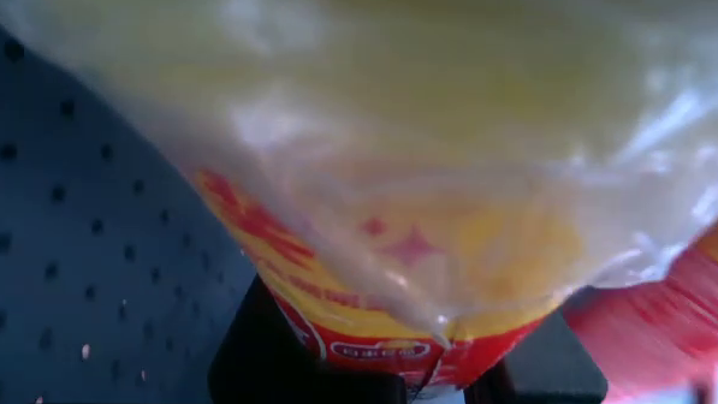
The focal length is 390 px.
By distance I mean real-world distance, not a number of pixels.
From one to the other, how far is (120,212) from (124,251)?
2.1cm

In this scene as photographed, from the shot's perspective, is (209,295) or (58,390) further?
(209,295)

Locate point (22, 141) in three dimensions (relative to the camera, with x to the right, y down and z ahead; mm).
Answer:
(-121, -22, 138)

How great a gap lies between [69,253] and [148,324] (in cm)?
6.9

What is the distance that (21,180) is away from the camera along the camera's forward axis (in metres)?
0.141

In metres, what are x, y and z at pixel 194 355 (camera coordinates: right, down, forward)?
(-0.109, 0.102, 0.255)

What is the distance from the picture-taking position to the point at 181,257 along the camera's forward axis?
222mm

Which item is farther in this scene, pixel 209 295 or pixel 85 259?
pixel 209 295

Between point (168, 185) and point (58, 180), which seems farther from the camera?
point (168, 185)

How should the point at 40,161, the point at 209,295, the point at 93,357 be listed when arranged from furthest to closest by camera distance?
the point at 209,295 > the point at 93,357 > the point at 40,161

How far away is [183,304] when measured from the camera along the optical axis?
23.4cm

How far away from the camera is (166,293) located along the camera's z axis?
0.219 m

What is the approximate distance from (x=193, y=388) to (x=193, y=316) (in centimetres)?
6.0

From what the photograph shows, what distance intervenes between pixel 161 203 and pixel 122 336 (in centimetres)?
7.3

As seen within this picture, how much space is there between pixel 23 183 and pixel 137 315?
94 mm

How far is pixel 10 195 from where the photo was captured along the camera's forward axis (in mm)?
139

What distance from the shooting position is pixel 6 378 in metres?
0.156

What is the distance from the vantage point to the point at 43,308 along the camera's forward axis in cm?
16.1

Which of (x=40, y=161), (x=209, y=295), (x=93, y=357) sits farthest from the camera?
(x=209, y=295)

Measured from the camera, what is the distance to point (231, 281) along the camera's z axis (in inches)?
10.58

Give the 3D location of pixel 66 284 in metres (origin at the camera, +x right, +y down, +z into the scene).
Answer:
(-0.127, 0.036, 0.166)

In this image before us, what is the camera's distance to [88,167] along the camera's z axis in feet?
0.527
